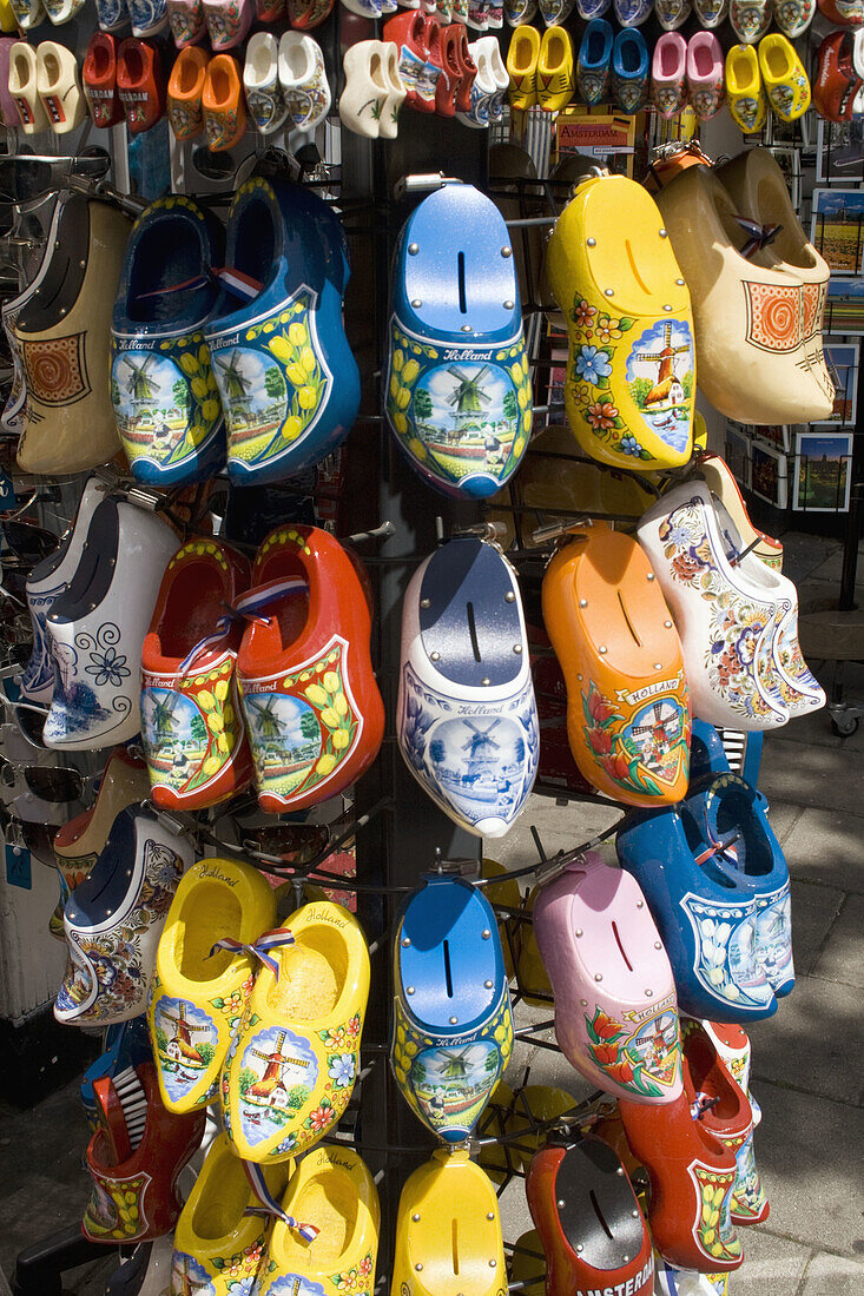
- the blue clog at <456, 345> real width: 7 cm.
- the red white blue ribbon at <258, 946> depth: 107 cm.
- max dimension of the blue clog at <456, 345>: 15 cm.
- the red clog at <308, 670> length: 14 cm.
